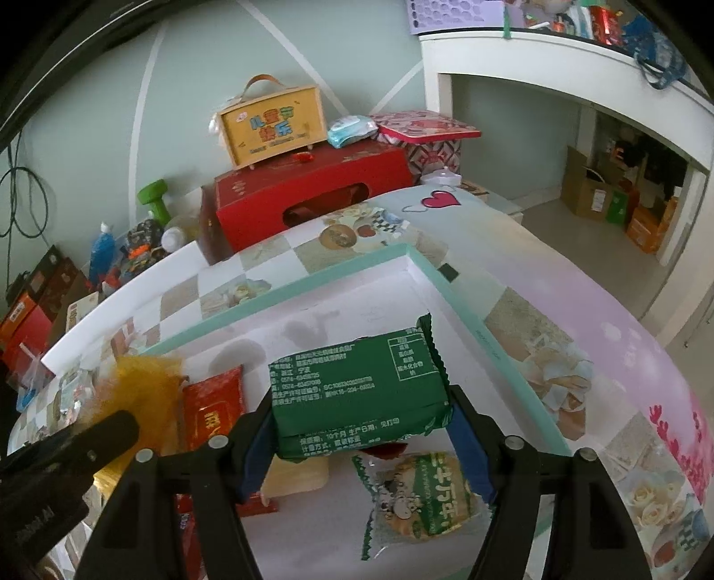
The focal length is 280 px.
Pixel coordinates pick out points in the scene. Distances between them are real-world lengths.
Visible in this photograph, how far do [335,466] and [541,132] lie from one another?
1.399 meters

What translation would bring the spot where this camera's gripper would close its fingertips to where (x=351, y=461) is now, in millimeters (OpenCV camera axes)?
(-7, 51, 19)

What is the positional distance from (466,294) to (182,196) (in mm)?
618

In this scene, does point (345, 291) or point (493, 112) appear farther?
point (493, 112)

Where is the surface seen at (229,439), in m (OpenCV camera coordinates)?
(-0.042, 0.040, 0.075)

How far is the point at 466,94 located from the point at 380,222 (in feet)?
2.361

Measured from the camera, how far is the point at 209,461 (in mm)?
63

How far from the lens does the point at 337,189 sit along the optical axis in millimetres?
410

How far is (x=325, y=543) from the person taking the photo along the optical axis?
118mm

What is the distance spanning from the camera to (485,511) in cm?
10.5

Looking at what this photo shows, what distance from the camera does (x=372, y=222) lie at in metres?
0.312

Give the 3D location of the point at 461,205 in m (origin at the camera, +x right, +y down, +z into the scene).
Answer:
(0.131, -0.143, 0.322)

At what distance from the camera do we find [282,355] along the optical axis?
0.689 feet

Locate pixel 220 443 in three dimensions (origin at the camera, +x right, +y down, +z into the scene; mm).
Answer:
(-45, 41, 72)

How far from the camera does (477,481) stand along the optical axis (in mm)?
69

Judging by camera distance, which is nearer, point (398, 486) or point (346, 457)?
point (398, 486)

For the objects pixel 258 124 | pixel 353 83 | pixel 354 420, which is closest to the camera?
pixel 354 420

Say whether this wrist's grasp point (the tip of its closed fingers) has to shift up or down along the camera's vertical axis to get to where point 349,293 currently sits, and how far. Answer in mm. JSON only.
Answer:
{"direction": "up", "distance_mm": 55}

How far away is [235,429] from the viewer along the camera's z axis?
81 mm

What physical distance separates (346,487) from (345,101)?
0.723 meters

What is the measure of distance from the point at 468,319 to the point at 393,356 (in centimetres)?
9.5

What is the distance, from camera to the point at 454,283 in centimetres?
21.5

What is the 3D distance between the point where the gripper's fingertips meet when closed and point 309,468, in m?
0.055

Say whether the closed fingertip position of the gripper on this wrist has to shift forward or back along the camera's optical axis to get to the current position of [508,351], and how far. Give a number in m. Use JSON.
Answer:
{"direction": "forward", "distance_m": 0.042}

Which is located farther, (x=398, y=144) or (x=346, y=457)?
(x=398, y=144)

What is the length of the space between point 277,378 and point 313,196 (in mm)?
365

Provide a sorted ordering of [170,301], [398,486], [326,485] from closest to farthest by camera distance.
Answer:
[398,486]
[326,485]
[170,301]
